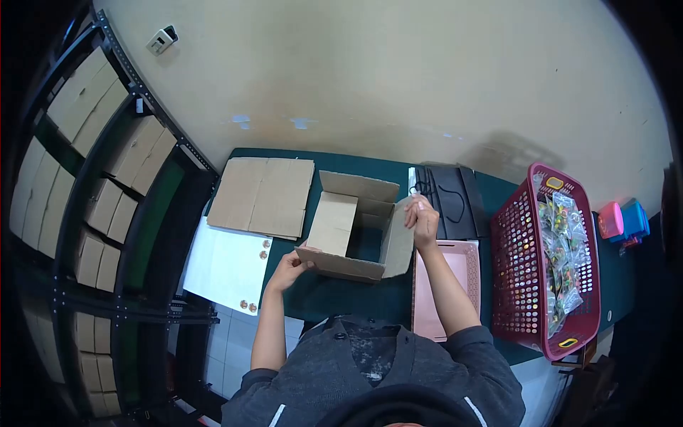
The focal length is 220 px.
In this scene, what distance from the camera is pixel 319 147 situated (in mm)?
815

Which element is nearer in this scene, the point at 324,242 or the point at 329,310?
the point at 324,242

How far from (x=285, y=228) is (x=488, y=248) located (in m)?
0.749

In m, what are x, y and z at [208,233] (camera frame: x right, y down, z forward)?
(-0.542, 0.065, 0.743)

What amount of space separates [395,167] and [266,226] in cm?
54.4

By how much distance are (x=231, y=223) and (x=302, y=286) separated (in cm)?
36.2

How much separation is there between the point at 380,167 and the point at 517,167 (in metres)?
0.586

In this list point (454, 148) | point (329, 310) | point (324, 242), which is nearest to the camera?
point (324, 242)

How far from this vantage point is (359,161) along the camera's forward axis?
33.54 inches

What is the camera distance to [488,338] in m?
0.308

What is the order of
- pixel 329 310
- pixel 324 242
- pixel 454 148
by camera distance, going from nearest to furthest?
pixel 324 242 → pixel 329 310 → pixel 454 148

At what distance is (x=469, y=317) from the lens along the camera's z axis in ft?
1.219

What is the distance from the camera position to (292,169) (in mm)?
803

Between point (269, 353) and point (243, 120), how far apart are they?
822 millimetres

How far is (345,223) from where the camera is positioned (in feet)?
1.801

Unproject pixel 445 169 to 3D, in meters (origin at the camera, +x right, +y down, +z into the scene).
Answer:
(0.397, -0.189, 0.785)

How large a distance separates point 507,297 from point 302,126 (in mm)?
909

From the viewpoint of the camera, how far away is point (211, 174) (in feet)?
3.872

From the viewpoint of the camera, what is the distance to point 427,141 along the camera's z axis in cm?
73.2

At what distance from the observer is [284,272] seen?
1.543 feet

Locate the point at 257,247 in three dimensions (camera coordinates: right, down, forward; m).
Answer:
(-0.315, 0.109, 0.730)
